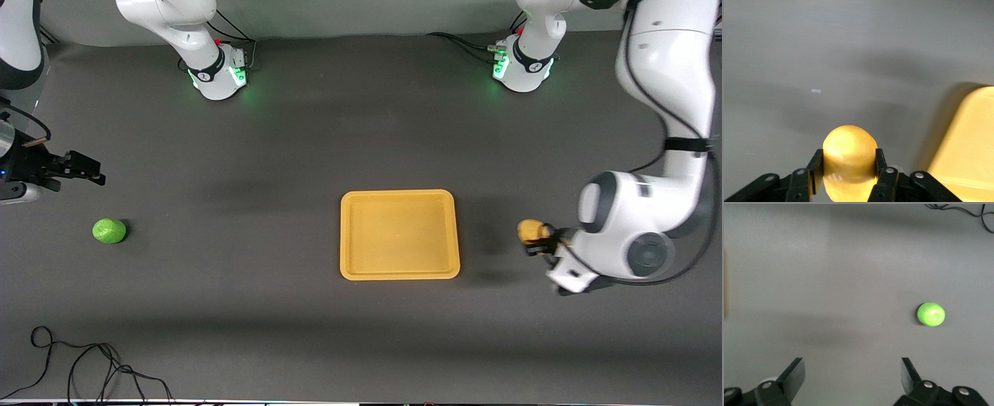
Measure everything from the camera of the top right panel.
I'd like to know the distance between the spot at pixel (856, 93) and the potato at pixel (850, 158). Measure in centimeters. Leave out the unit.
15.5

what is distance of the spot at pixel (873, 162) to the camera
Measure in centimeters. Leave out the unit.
14.0

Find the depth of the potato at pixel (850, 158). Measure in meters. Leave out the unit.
0.135

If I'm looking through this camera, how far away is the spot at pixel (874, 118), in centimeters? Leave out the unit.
29.6

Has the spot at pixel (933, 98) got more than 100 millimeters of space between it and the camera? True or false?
True.

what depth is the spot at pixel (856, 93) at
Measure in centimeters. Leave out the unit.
27.8

